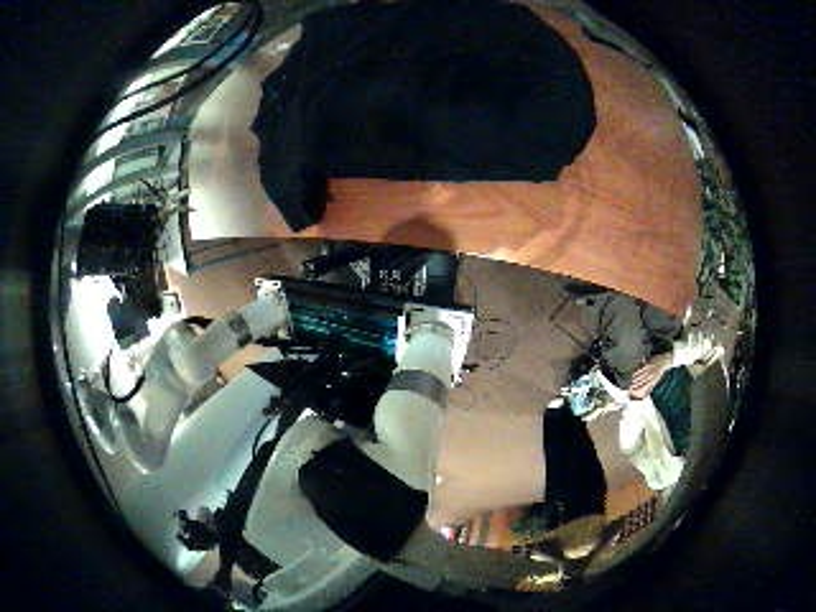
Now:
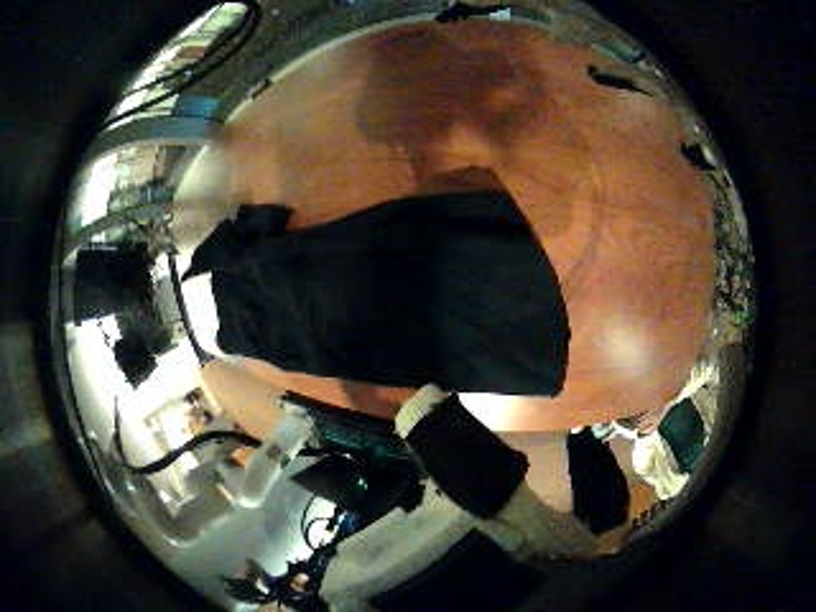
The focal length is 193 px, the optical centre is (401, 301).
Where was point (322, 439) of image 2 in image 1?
[291, 327]
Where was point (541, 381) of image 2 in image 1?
[529, 160]
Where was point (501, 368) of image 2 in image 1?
[488, 147]
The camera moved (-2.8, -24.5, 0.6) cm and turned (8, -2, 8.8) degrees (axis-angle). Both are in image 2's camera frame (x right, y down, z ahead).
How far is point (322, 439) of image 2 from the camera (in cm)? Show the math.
Same point in image 1: (291, 327)
Lens distortion: too large to triangulate
Depth by eye ≈ 50.5 cm
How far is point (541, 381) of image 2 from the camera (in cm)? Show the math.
Same point in image 1: (529, 160)
Lens distortion: too large to triangulate
Depth by eye ≈ 17.3 cm
